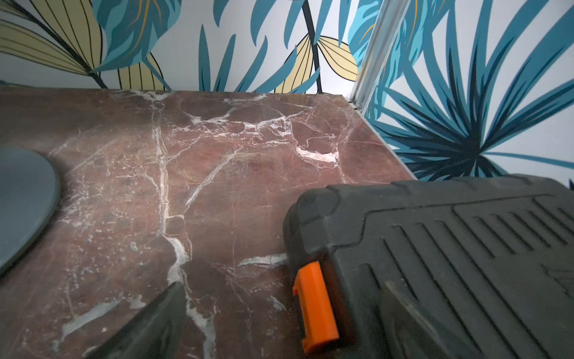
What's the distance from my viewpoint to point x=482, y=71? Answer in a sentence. The estimated depth of point x=482, y=71 from the camera is 26.1cm.
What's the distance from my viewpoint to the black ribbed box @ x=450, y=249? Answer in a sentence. The estimated depth of the black ribbed box @ x=450, y=249 from the camera is 12.7cm.
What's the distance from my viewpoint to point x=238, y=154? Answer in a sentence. The estimated depth of point x=238, y=154 from the camera is 28.0cm.
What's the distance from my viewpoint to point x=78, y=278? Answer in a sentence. The estimated depth of point x=78, y=278 from the camera is 15.8cm.
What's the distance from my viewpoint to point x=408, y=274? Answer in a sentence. The estimated depth of point x=408, y=274 from the camera is 11.2cm.
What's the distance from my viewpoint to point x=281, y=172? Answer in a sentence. The estimated depth of point x=281, y=172 from the camera is 26.6cm.
